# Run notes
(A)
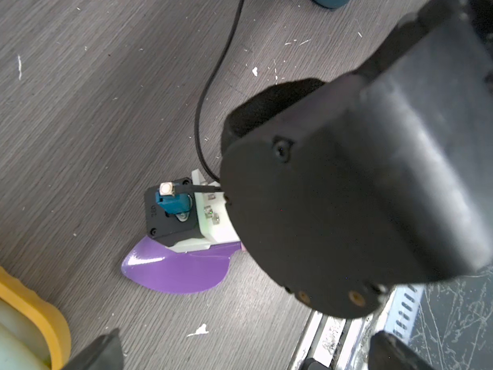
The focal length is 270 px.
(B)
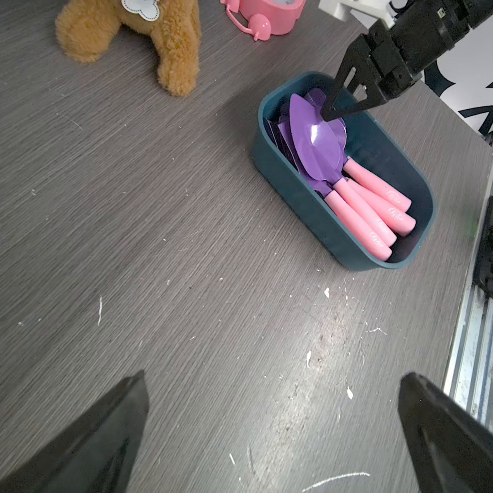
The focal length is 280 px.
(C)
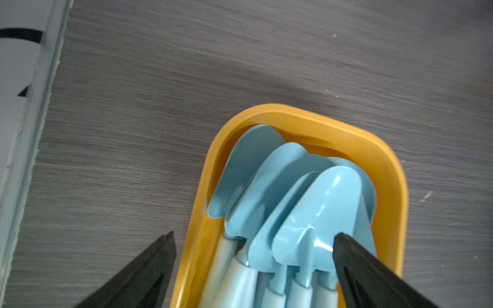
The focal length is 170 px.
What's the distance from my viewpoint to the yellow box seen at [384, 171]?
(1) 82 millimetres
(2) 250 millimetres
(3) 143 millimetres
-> 3
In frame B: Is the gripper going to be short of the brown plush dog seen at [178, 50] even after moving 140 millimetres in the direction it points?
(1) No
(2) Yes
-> 2
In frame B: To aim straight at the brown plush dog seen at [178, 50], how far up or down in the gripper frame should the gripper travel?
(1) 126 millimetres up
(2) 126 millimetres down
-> 1
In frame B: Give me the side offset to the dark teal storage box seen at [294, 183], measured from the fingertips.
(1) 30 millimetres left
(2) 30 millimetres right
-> 2
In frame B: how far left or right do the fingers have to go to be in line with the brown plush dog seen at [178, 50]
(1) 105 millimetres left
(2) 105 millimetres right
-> 1
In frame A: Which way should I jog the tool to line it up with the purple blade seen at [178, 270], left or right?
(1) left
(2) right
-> 1
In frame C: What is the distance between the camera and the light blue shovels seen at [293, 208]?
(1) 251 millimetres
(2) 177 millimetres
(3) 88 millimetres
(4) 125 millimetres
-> 4
